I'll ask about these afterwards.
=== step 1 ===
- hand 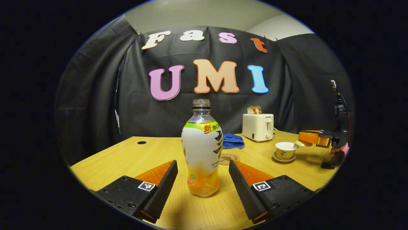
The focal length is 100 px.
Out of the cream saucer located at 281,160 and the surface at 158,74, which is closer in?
the cream saucer located at 281,160
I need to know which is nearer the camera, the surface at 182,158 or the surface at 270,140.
the surface at 182,158
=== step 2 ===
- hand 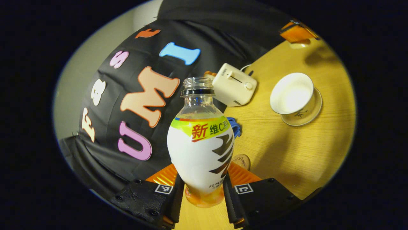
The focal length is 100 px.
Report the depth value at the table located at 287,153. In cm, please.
approx. 12.3 centimeters
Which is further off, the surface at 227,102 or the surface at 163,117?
the surface at 163,117
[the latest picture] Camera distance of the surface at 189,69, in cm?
approx. 58.8 centimeters
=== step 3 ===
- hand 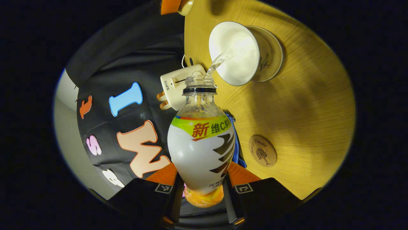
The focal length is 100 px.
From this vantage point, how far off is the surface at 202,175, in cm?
approx. 7.5 centimeters
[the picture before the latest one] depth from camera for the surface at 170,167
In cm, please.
approx. 10.6 centimeters
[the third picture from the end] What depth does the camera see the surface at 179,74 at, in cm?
approx. 66.8 centimeters
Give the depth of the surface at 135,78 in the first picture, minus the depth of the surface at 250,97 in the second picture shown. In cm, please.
27.9 centimeters
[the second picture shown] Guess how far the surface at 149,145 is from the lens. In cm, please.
approx. 55.5 centimeters
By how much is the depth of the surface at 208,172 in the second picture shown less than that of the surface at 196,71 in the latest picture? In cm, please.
23.4 centimeters
